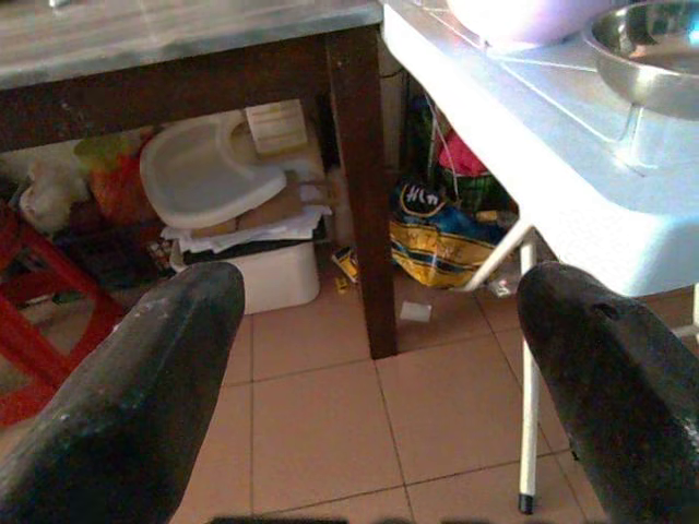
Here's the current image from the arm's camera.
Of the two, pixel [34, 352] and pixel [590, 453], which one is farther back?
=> pixel [34, 352]
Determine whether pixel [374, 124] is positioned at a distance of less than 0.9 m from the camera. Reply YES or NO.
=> YES
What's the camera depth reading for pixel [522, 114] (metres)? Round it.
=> ~0.26 m
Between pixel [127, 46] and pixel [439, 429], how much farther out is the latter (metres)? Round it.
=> ~0.37 m
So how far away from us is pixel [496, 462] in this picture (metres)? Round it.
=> ~0.79 m
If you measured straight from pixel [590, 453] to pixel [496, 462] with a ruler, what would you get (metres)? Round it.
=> ~0.82 m
